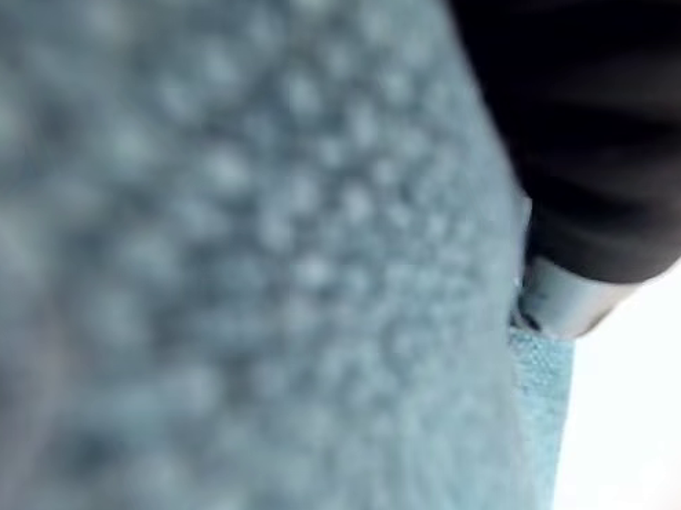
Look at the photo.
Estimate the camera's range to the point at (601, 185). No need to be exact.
The camera is 7 centimetres from the point at (601, 185).

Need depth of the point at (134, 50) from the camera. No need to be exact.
Roughly 4 centimetres from the viewpoint.

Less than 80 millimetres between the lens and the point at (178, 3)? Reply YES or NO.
YES

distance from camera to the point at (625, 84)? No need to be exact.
About 6 centimetres.

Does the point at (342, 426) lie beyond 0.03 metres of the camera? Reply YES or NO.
YES

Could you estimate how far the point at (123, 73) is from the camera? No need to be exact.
Roughly 4 centimetres from the viewpoint.

